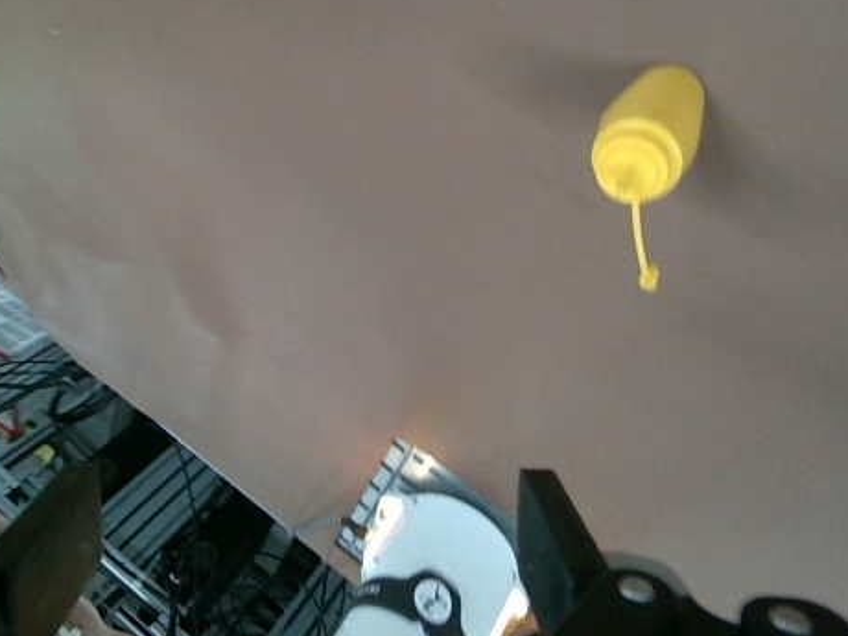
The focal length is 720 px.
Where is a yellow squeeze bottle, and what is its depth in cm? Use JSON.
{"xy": [649, 129], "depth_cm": 37.8}
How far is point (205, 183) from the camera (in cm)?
76.7
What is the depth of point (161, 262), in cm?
85.7
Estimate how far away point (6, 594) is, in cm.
11.3
